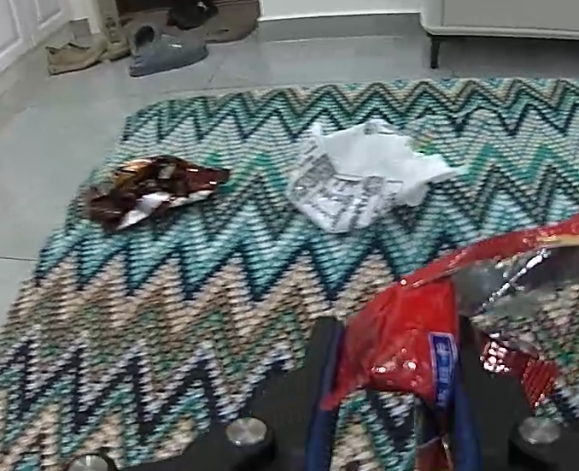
Operator: Can you tell how far the point at (248, 2) is from the camera in centimetres? Answer in a sentence.
Robot: I'd estimate 227.4 cm.
Operator: Please determine whether the point at (49, 326) is closer to the camera than the point at (453, 295).
Robot: nope
Operator: does the camera sit more than 18 cm from the point at (78, 212)
Robot: yep
Operator: Give me the range from the camera to the point at (79, 38). Report lengths in centimetres. Tell me briefly.
Robot: Around 230.1 cm.
Operator: Estimate the camera's range to the point at (469, 406). Report lengths in centimetres. Tell me briefly.
Robot: Maybe 8.4 cm.
Operator: Now find how far the point at (79, 38) is from the point at (453, 295). Report lengths in centimetres. Tell me briefly.
Robot: Just about 262.1 cm.
